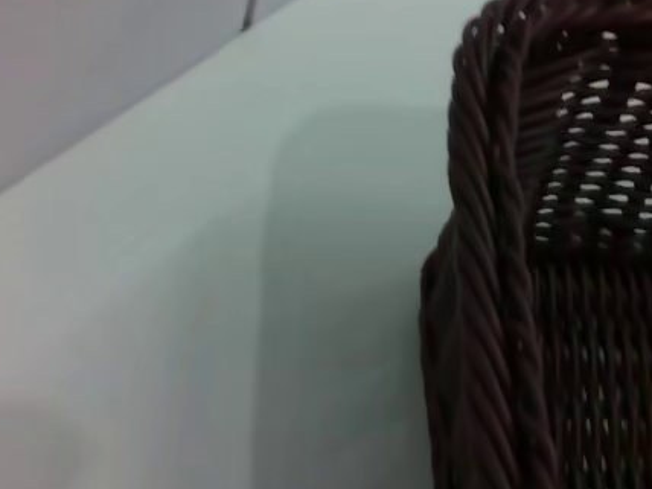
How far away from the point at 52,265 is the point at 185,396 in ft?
0.19

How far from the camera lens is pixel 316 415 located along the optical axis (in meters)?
0.28

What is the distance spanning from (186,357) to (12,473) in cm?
5.9

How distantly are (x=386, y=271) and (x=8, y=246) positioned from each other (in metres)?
0.12

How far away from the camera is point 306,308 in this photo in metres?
0.30

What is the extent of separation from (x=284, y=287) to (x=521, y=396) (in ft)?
0.41

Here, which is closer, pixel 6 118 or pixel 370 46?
pixel 6 118

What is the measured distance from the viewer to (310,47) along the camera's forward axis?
35.6cm

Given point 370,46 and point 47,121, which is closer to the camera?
point 47,121

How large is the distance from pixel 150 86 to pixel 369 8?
10.1 cm

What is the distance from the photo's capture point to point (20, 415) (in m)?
0.26

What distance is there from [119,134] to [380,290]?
0.10 meters

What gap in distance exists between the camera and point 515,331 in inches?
7.90

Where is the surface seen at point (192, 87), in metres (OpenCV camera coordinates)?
(-0.048, -0.057, 0.335)

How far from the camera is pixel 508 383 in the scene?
192 millimetres

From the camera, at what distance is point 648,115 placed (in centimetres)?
28.5

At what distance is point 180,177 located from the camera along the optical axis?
12.36 inches

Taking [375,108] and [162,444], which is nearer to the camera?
[162,444]

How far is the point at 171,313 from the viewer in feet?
0.94

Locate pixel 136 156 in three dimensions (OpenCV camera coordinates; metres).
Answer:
(-0.064, -0.030, 0.315)

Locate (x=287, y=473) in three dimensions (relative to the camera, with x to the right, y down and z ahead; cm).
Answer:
(-1.1, 6.7, 26.9)
